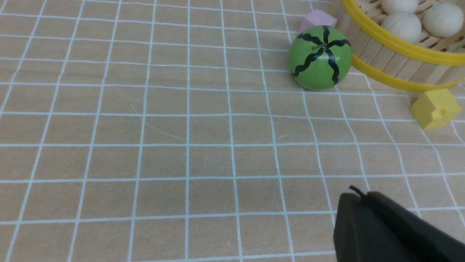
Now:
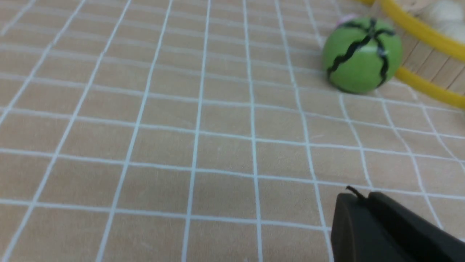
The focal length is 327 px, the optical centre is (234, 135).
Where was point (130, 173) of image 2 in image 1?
[141, 187]
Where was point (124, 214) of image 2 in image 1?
[142, 220]
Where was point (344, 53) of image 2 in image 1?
[303, 63]
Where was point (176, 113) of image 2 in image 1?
[170, 130]
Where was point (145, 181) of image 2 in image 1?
[153, 192]
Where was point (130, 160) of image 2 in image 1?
[140, 176]
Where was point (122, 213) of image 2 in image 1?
[140, 219]
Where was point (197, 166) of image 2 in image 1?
[189, 175]
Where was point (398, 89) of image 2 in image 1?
[355, 78]
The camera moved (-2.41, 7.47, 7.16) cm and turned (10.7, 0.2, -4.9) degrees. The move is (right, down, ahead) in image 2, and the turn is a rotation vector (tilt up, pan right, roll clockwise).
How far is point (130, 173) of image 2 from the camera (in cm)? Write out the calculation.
In image 1: (141, 187)
Lens distortion: small
With the camera's turn undone = (141, 187) rotated by (-10.7, -0.2, 4.9) degrees = (128, 244)
Parallax in y = 244 - 173 = 71 px
Pixels from centre = 244 - 135 = 109 px
Depth = (focal length · move down - pixels from centre · move ahead) / parallax = (327 · 7.47 - 109 · 7.16) / 71 = (2442.69 - 780.44) / 71 = 1662.25 / 71 = 23.4 cm
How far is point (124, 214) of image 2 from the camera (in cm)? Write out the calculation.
In image 1: (142, 220)
Lens distortion: small
With the camera's turn undone = (142, 220) rotated by (-10.7, -0.2, 4.9) degrees = (124, 280)
Parallax in y = 280 - 214 = 66 px
Pixels from centre = 280 - 135 = 145 px
Depth = (focal length · move down - pixels from centre · move ahead) / parallax = (327 · 7.47 - 145 · 7.16) / 66 = (2442.69 - 1038.2) / 66 = 1404.49 / 66 = 21.3 cm
